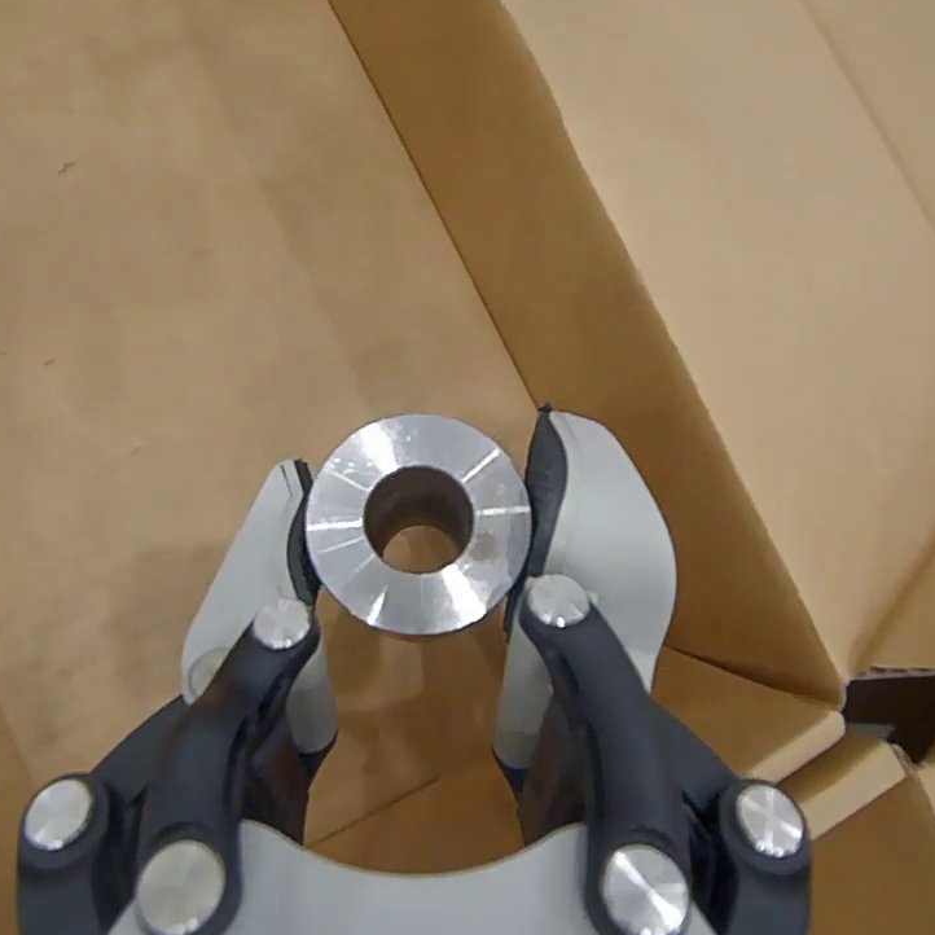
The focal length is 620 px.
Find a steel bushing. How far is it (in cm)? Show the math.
Pixel: (417, 595)
Edges: (306, 526), (531, 526)
Size in pixels = 531 − 306 = 225 px
Real size ≈ 4.0 cm
Depth = focal length × real size / size in pixels = 620 × 4.0 / 225 = 11.0 cm
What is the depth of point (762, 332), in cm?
13.3
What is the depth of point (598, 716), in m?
0.075
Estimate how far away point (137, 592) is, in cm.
16.6
